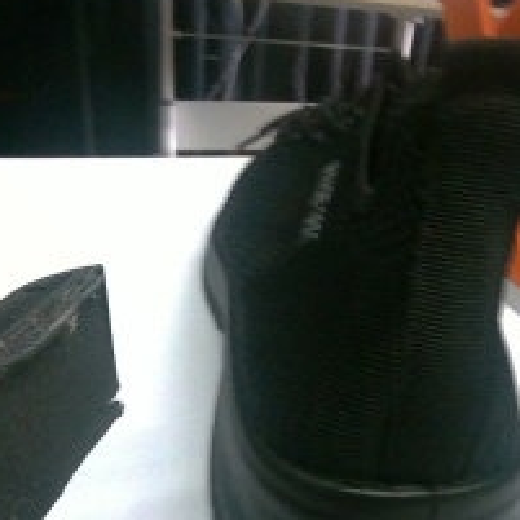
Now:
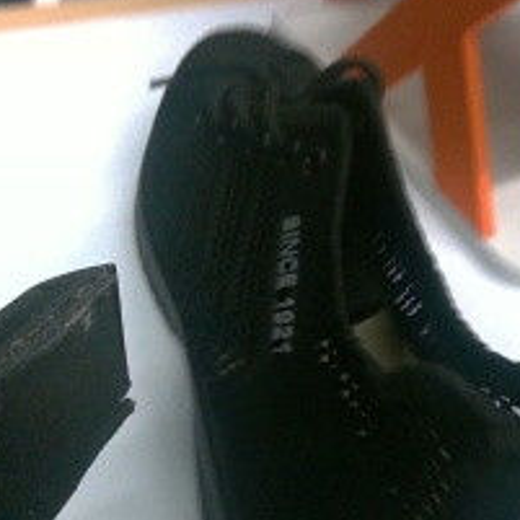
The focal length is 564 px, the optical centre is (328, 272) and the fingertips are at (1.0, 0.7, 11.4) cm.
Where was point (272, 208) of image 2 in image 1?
[318, 165]
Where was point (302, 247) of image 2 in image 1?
[338, 179]
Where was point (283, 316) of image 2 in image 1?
[313, 219]
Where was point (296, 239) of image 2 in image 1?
[334, 176]
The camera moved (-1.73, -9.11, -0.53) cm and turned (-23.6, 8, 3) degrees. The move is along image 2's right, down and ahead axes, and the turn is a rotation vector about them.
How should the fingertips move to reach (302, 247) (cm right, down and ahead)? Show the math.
Match in image 1: (338, 179)
Lens distortion: small
Without the rotation = (338, 179) rotated by (23.6, -8, -3) degrees = (240, -94)
Disparity in y = -94 - 247 = -341 px
Pixels from centre = -94 - 272 = -366 px
Depth = (focal length · move down - pixels from centre · move ahead) / disparity = (564 · (-9.11) - (-366) · (-0.53)) / (-341) = (-5138.04 - 193.98) / (-341) = -5332.02 / (-341) = 15.6 cm
Right of the camera = (x - centre x) · depth / focal length = (302 - 328) · 15.6 / 564 = -0.7 cm
Down from the camera = (y - centre y) · depth / focal length = (247 - 272) · 15.6 / 564 = -0.7 cm
Offset = (right, down, depth) - fingertips = (-0.7, -0.7, 15.6) - (1.0, 0.7, 11.4) = (-1.7, -1.4, 4.2) cm
Between the fingers? no
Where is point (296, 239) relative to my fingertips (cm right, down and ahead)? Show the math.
Match in image 1: (334, 176)
Lens distortion: small
Without the rotation = (334, 176) rotated by (23.6, -8, -3) degrees = (235, -99)
Disparity in y = -99 - 239 = -338 px
Pixels from centre = -99 - 272 = -371 px
Depth = (focal length · move down - pixels from centre · move ahead) / disparity = (564 · (-9.11) - (-371) · (-0.53)) / (-338) = (-5138.04 - 196.63) / (-338) = -5334.67 / (-338) = 15.8 cm
Right of the camera = (x - centre x) · depth / focal length = (296 - 328) · 15.8 / 564 = -0.9 cm
Down from the camera = (y - centre y) · depth / focal length = (239 - 272) · 15.8 / 564 = -0.9 cm
Offset = (right, down, depth) - fingertips = (-0.9, -0.9, 15.8) - (1.0, 0.7, 11.4) = (-1.9, -1.6, 4.4) cm
Between the fingers? no
